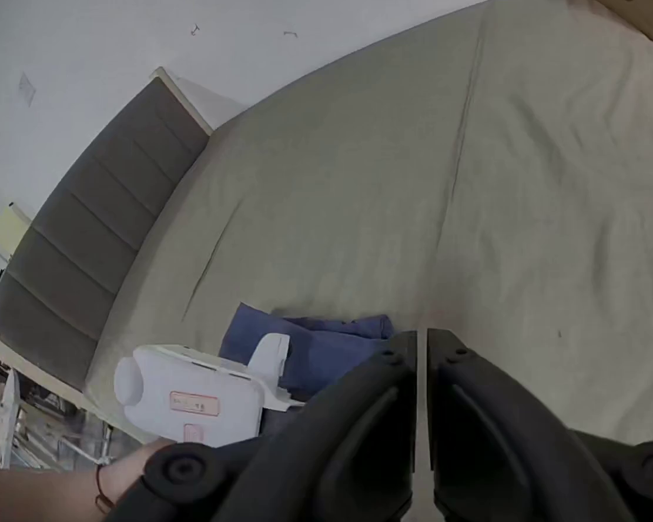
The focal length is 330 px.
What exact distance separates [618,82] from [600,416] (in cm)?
45.9

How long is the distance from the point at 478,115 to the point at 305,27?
821mm

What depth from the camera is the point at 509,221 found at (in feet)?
1.047

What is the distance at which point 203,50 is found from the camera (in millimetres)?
1088

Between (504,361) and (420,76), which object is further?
(420,76)

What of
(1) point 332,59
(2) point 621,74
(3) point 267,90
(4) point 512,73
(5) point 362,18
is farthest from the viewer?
(3) point 267,90

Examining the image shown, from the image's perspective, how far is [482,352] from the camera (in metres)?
0.275

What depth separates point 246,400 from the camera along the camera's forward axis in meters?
0.244

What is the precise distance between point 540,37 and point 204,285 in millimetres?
827

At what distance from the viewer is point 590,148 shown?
0.291 m

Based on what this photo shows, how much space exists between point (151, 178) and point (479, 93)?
3.681 feet

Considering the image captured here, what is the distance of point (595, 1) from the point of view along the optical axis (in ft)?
1.393

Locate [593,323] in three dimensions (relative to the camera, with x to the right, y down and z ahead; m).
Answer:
(0.220, 0.065, 0.220)

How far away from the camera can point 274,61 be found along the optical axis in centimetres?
108.1

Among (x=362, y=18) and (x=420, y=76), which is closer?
(x=420, y=76)

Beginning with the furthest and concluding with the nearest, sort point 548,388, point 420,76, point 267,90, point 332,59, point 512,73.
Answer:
point 267,90 > point 332,59 > point 420,76 > point 512,73 > point 548,388

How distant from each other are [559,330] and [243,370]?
0.264 meters

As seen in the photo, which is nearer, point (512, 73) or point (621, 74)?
point (621, 74)

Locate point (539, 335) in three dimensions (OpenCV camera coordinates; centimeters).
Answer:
(17.9, 7.3, 24.8)

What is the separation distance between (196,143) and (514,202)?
1318 millimetres

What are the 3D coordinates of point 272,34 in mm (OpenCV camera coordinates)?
(-237, -765, 993)

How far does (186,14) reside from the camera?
0.969 metres

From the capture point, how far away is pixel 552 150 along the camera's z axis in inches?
12.84
